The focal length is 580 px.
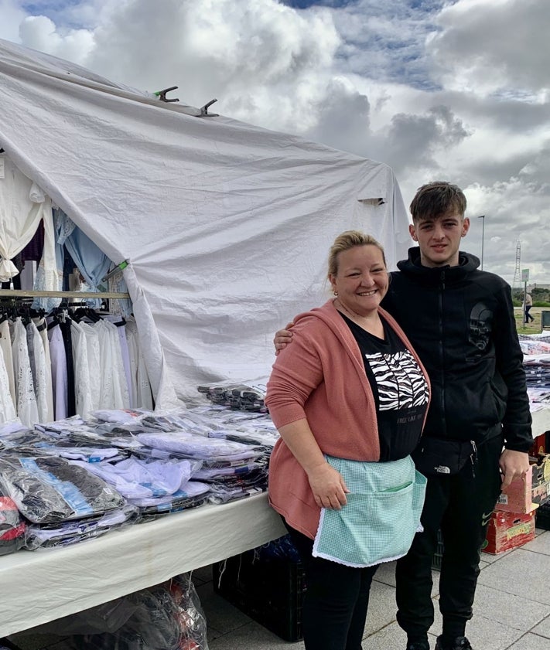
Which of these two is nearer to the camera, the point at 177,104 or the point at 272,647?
the point at 272,647

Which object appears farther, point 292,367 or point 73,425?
point 73,425

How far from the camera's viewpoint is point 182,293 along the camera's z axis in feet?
10.8

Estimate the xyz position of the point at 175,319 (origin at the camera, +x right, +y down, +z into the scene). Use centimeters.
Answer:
(-56, -3, 328)

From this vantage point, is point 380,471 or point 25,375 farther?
point 25,375

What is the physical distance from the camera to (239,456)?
1.92 metres

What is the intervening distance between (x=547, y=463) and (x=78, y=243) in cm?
294

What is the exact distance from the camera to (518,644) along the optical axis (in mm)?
2318

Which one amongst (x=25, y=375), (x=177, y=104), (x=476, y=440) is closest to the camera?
(x=476, y=440)

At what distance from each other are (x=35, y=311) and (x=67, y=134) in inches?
36.3

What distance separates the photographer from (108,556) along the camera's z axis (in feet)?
5.13

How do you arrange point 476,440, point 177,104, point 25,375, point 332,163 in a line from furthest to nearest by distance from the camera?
point 332,163
point 177,104
point 25,375
point 476,440

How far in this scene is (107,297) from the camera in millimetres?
3107

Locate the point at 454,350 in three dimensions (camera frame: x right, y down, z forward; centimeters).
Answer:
(58, 8, 189)

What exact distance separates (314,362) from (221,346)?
1960 millimetres

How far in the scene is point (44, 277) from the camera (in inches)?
116

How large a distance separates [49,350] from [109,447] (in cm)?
115

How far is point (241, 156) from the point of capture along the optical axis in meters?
3.55

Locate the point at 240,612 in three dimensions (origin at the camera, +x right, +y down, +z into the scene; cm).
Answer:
(-15, 128, 260)

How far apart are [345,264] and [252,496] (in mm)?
817

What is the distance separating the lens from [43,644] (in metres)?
2.31

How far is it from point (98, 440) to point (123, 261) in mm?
1157

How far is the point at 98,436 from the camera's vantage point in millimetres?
2246
